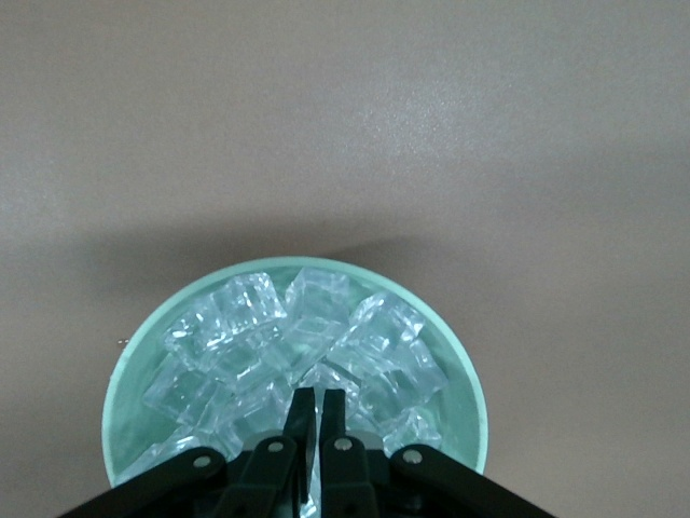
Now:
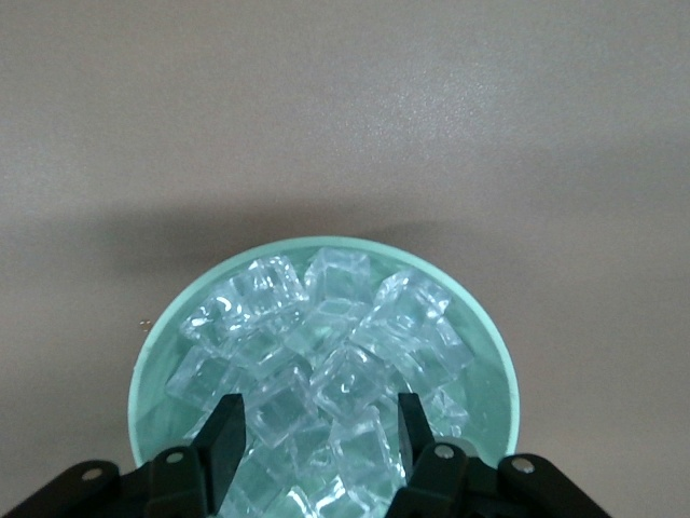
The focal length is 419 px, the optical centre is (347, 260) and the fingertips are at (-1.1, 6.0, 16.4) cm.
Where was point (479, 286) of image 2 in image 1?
[450, 298]
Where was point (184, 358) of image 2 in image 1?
[162, 371]
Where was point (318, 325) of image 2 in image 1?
[296, 342]
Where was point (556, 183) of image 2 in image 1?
[522, 195]
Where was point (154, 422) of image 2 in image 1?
[129, 435]
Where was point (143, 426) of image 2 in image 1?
[118, 440]
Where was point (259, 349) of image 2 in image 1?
[238, 362]
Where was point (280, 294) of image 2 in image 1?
[258, 311]
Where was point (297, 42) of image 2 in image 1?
[262, 66]
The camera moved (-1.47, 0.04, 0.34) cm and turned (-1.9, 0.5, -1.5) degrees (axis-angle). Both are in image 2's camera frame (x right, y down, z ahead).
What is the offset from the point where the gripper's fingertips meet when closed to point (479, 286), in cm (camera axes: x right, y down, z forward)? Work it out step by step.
In image 1: (450, 298)
Lens distortion: small
With the camera's turn undone = (450, 298) rotated by (1.9, -0.5, 1.5) degrees = (445, 287)
Shift in x = 445 − 479 = -34 px
Pixels from centre = 445 − 347 = 98 px
Depth = (focal length × move right − pixels from centre × move ahead) / shift = (419 × (-1.47) − 98 × 0.34) / (-34) = (-615.93 − 33.32) / (-34) = -649.25 / (-34) = 19.1 cm
Right of the camera = (x − centre x) × depth / focal length = (479 − 347) × 19.1 / 419 = 6.0 cm
Down from the camera = (y − centre y) × depth / focal length = (286 − 260) × 19.1 / 419 = 1.2 cm
Offset = (right, down, depth) − fingertips = (6.0, 1.2, 19.1) − (-1.1, 6.0, 16.4) = (7.1, -4.8, 2.7) cm
Would the fingertips close on that exact spot? no
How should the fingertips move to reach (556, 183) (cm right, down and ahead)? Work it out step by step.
In image 1: (522, 195)
Lens distortion: small
With the camera's turn undone = (522, 195) rotated by (1.9, -0.5, 1.5) degrees = (520, 186)
Shift in x = 520 − 556 = -36 px
Pixels from centre = 520 − 347 = 173 px
Depth = (focal length × move right − pixels from centre × move ahead) / shift = (419 × (-1.47) − 173 × 0.34) / (-36) = (-615.93 − 58.82) / (-36) = -674.75 / (-36) = 18.7 cm
Right of the camera = (x − centre x) × depth / focal length = (556 − 347) × 18.7 / 419 = 9.3 cm
Down from the camera = (y − centre y) × depth / focal length = (183 − 260) × 18.7 / 419 = -3.4 cm
Offset = (right, down, depth) − fingertips = (9.3, -3.4, 18.7) − (-1.1, 6.0, 16.4) = (10.4, -9.4, 2.3) cm
Would the fingertips close on that exact spot? no
